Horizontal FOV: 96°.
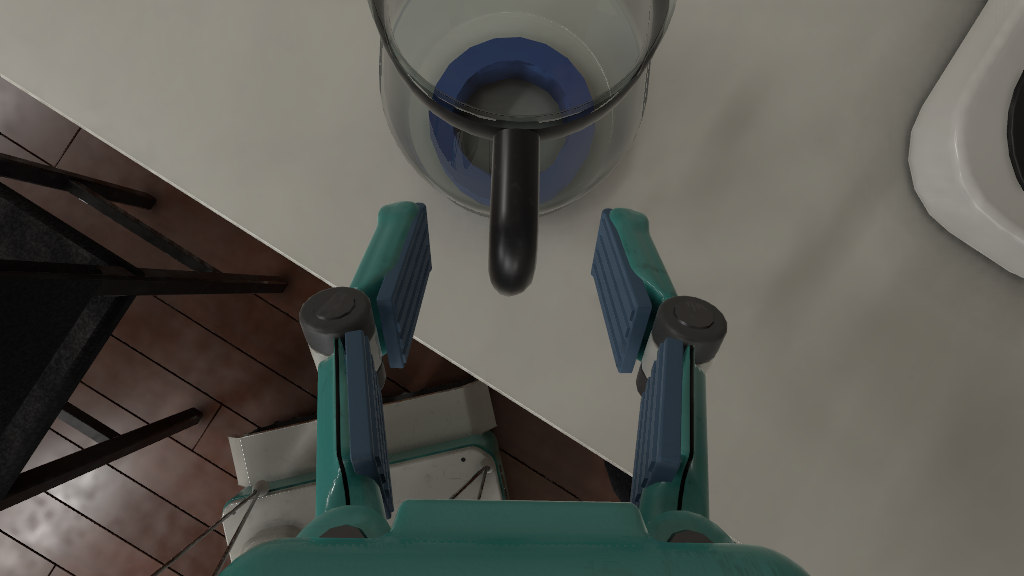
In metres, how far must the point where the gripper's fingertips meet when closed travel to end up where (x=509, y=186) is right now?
0.030

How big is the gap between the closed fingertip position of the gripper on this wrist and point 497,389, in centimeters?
18.1

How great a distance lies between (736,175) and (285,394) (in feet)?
3.554

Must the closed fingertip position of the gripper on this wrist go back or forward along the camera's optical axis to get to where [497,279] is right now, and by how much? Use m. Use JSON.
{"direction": "forward", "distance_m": 0.030}

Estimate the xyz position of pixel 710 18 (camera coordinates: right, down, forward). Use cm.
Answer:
(13.0, -17.7, 30.5)

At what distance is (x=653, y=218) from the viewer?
0.997ft

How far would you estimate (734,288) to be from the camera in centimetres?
30.5

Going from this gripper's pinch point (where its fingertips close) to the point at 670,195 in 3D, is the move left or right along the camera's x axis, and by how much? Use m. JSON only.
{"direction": "right", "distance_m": 0.103}

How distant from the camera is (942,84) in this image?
0.298 metres

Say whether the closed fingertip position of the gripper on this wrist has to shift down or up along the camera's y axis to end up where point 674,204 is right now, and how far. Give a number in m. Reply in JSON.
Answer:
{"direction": "up", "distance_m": 0.047}

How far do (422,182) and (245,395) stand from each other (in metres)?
1.018

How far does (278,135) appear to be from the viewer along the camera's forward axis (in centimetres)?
29.8

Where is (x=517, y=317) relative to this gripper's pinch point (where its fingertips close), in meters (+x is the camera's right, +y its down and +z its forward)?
(0.003, 0.026, 0.165)

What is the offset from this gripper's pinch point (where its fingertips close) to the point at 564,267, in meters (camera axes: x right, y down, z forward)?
(0.034, -0.006, 0.166)

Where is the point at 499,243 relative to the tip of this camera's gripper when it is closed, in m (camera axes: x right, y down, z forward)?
(-0.004, -0.007, 0.019)

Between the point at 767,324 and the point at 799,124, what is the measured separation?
0.438 ft

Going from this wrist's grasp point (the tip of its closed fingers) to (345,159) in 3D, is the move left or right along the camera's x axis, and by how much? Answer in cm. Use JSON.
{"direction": "left", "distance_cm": 10.7}

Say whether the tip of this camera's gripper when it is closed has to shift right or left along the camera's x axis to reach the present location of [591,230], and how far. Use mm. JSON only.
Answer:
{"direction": "right", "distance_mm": 51}

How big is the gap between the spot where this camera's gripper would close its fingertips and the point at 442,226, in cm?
17.3

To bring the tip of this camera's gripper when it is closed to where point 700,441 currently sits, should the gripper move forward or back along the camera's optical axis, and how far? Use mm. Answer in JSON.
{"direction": "back", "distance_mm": 49}
